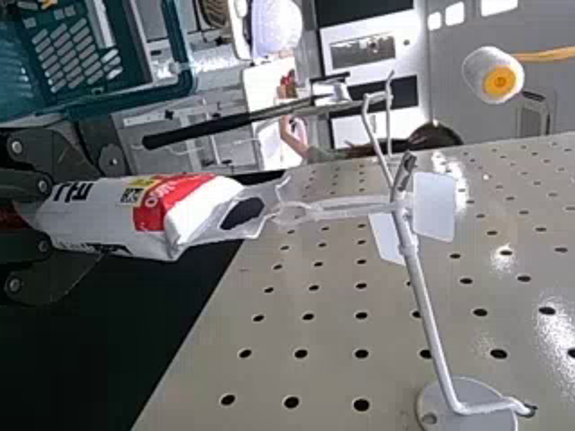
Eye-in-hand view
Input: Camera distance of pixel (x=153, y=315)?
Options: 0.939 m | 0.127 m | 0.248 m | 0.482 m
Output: 0.248 m
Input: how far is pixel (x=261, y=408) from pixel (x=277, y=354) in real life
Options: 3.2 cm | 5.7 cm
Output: 3.2 cm
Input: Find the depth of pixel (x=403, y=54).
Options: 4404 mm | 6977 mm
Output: 6977 mm
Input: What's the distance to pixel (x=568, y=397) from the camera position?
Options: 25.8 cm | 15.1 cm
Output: 15.1 cm
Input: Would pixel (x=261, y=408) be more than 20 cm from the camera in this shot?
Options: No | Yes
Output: No
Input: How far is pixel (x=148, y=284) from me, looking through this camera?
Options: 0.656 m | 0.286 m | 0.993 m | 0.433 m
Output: 0.286 m
